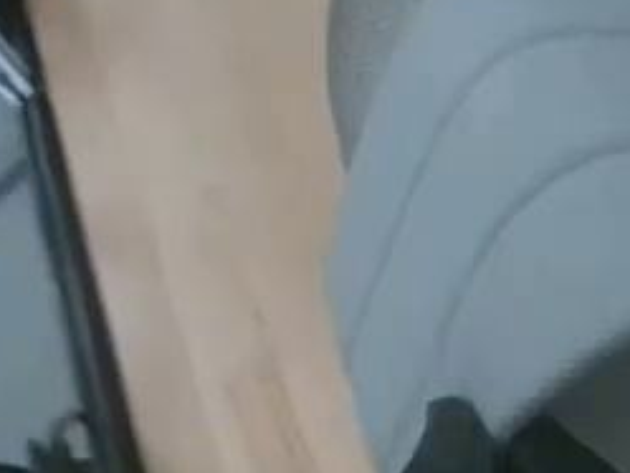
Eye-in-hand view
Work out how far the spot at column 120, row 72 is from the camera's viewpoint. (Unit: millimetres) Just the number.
526
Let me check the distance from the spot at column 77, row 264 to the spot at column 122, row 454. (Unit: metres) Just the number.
0.122
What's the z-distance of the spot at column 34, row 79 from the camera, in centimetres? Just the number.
57.7
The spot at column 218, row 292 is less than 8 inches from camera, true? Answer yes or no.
No
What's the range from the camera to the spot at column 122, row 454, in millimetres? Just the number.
418
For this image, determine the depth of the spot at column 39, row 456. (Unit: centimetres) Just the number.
40.0
